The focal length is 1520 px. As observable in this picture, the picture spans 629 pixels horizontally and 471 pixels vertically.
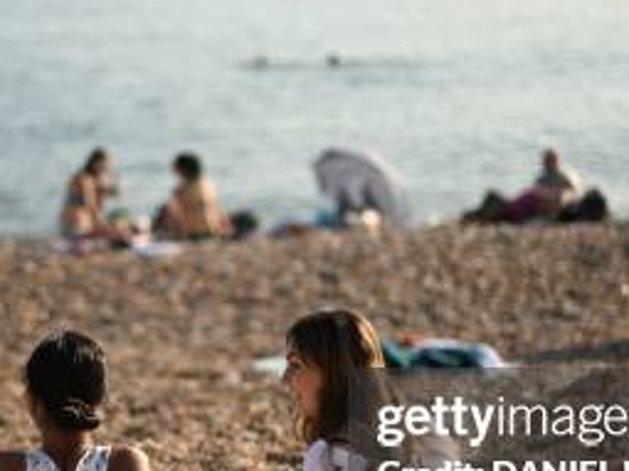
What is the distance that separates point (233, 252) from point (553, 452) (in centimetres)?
719

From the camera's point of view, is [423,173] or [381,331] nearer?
[381,331]

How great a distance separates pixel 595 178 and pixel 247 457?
871 inches

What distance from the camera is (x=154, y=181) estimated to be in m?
30.2

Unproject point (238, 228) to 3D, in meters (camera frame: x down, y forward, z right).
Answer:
(-0.08, 17.36, -0.88)

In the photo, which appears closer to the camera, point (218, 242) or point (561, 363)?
point (561, 363)

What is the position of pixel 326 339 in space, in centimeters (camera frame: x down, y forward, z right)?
(28, 407, 3)

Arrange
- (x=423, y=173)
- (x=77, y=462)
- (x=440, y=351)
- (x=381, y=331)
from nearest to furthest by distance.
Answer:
(x=77, y=462), (x=440, y=351), (x=381, y=331), (x=423, y=173)

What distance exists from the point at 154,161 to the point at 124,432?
24.3m

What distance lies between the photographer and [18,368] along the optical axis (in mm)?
10327

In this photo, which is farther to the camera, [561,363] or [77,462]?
[561,363]

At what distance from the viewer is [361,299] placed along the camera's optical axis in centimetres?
1244

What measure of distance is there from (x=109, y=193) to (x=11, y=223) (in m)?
7.68

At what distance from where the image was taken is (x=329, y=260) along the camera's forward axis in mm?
13507

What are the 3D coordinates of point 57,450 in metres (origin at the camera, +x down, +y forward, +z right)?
(0.56, 3.95, -0.67)

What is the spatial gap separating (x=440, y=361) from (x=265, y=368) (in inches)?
69.8

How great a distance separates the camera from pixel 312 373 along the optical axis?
4079 millimetres

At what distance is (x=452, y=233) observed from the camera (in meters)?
14.7

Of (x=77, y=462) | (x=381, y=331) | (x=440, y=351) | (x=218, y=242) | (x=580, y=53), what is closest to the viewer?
(x=77, y=462)

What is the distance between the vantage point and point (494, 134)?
34.7 meters

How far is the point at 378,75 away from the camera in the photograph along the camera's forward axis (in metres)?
45.2

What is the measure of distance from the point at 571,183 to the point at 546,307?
612 centimetres

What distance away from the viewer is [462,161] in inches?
1246
